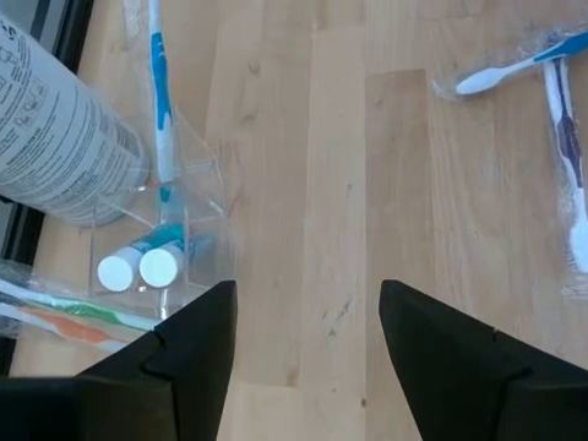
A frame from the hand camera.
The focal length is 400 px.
From this vantage point, how far off is point (566, 175)? Answer in a sentence.
The estimated depth of point (566, 175) from the camera is 28.2 cm.
From this vantage point, how far off is point (393, 28)? Answer in a sentence.
The estimated depth of point (393, 28) from the camera is 34.4 cm.
From this vantage point, how far off is point (188, 375)? Answer in a sentence.
The estimated depth of point (188, 375) from the camera is 6.4 cm.
From this vantage point, how far off is point (290, 120)? Answer in a sentence.
The estimated depth of point (290, 120) from the camera is 33.8 cm.
From this vantage point, how far off is point (374, 410)? Answer in a sentence.
The estimated depth of point (374, 410) from the camera is 26.3 cm.
From this vantage point, how far off is point (98, 126)? Answer in a sentence.
The estimated depth of point (98, 126) from the camera is 28.4 cm.
Estimate the distance that separates point (290, 120) and point (374, 410). Answer in a sentence.
Point (290, 120) and point (374, 410) are 23.0 cm apart.
I need to know: is point (200, 341) over 20 cm from the camera?
no
